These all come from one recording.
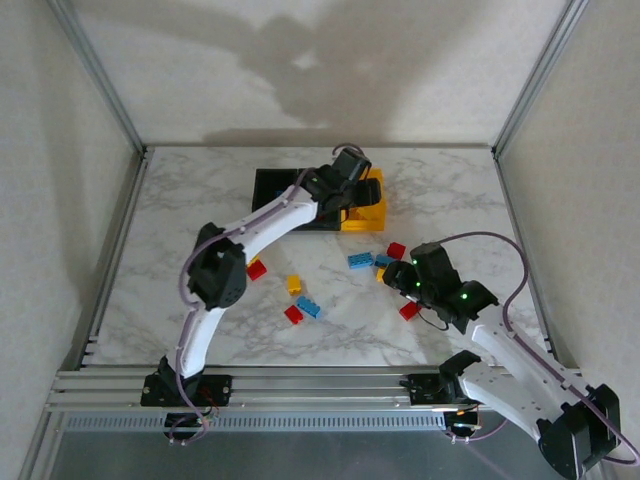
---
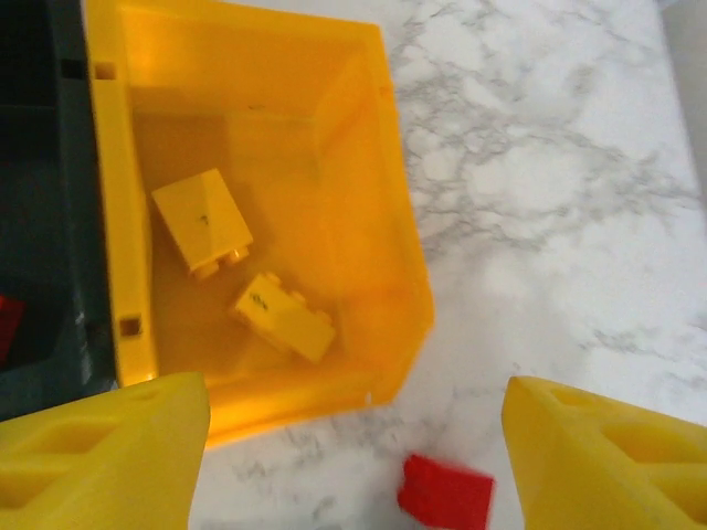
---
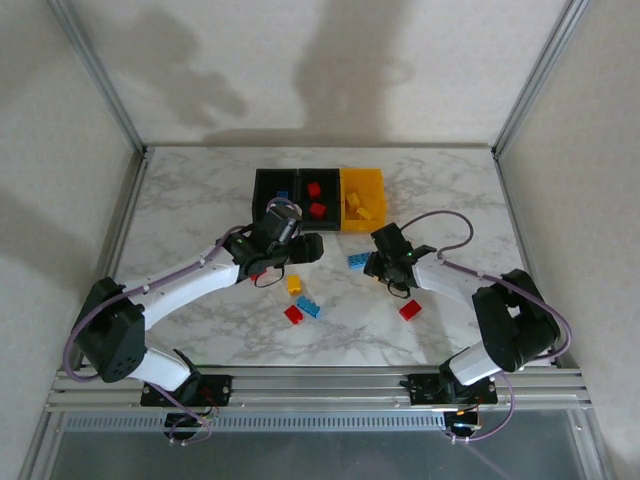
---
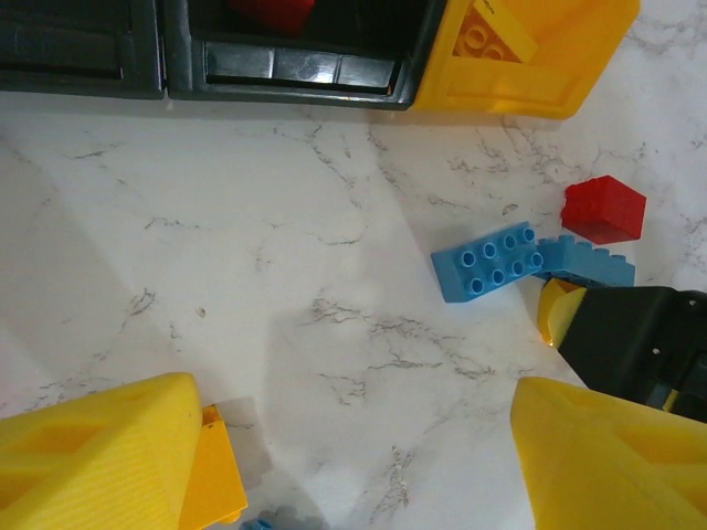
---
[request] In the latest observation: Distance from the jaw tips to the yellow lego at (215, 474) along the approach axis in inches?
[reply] 1.6
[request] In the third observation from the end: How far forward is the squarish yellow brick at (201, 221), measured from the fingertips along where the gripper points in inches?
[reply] 4.4
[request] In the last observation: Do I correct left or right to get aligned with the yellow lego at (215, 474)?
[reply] left
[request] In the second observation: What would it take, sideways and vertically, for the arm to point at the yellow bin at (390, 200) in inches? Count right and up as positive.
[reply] (0.5, 0.1)
